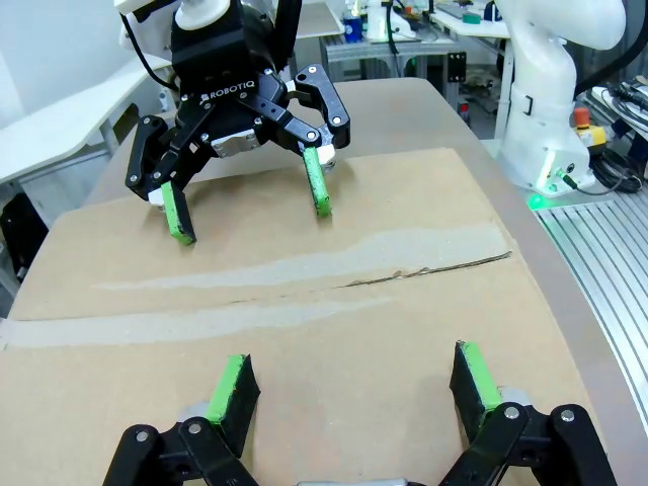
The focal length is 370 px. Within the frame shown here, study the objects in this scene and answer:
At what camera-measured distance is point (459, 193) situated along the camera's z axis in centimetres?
21.7

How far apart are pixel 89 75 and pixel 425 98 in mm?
1944

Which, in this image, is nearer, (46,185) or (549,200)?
(549,200)

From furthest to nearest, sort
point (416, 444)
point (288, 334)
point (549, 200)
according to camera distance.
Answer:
1. point (549, 200)
2. point (288, 334)
3. point (416, 444)

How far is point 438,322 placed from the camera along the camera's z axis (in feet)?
0.55

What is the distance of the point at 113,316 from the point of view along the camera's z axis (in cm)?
18.5

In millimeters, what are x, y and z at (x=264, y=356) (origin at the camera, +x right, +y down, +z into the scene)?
(-28, 51, 165)

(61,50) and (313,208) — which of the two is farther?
(61,50)

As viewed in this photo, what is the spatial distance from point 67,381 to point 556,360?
0.24 meters

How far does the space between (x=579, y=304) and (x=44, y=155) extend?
1004mm

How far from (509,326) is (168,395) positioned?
6.43 inches

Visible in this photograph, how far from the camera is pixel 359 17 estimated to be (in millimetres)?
1403

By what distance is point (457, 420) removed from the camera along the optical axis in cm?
12.5

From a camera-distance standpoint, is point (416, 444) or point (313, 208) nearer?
point (416, 444)

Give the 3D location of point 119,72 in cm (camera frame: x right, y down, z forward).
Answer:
(-117.2, -101.2, 171.5)

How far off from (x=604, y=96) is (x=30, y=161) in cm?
139.4

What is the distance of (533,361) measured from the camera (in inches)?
5.57

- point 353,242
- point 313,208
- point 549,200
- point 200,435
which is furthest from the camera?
point 549,200

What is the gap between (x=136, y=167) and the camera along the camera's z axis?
229mm

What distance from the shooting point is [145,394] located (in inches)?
5.75

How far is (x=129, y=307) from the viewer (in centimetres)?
19.0

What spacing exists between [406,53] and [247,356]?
152.0 cm

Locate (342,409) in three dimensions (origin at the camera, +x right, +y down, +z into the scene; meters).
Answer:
(0.008, 0.064, 0.137)
